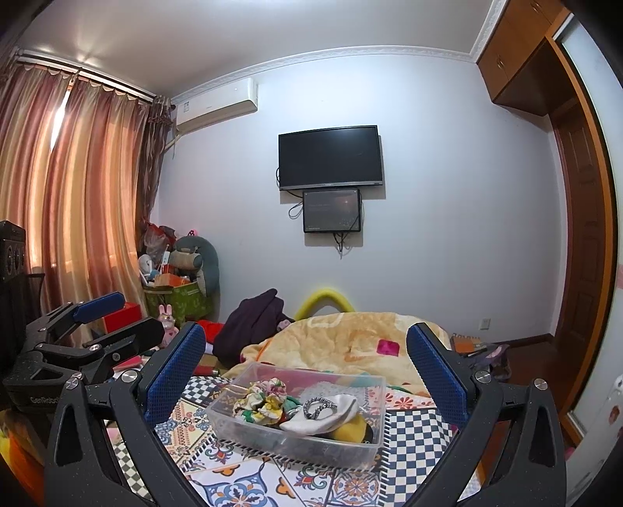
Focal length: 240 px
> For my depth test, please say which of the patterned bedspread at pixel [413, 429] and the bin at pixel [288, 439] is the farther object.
patterned bedspread
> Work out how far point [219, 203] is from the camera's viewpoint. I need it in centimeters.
189.2
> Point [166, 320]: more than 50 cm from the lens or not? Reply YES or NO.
YES
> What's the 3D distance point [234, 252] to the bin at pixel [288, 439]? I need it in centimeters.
175.5
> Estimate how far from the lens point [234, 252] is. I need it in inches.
74.7
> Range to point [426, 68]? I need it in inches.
51.4
